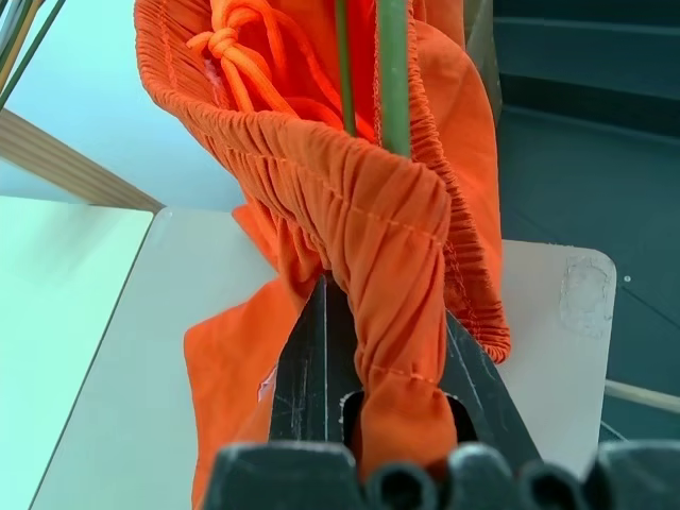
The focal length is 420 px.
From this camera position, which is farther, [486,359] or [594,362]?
[594,362]

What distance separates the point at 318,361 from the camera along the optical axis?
63mm

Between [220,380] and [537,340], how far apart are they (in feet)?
0.705

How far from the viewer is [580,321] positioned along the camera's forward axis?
24.6 centimetres

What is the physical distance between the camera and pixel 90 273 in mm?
475

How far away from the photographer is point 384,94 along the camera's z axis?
0.065 metres

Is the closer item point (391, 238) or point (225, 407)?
point (391, 238)

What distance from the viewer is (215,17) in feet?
0.434

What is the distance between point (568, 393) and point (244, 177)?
0.232 metres

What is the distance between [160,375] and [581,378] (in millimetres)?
325

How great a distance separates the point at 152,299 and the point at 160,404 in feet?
0.352

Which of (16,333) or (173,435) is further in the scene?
(16,333)

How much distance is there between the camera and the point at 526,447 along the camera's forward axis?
0.059 metres

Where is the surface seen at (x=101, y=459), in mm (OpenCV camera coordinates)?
(-201, 180, 358)

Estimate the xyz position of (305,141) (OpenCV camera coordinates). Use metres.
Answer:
(-0.004, -0.017, 0.064)

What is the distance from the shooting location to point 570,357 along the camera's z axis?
242mm

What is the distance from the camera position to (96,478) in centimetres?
35.2

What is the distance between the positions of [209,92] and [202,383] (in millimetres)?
244

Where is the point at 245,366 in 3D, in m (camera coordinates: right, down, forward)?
(-0.062, 0.081, 0.297)

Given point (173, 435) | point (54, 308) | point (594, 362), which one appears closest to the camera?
point (594, 362)

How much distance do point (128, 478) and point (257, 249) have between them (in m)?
0.218

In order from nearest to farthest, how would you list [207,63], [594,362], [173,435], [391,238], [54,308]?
[391,238] → [207,63] → [594,362] → [173,435] → [54,308]

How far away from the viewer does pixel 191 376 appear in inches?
12.73
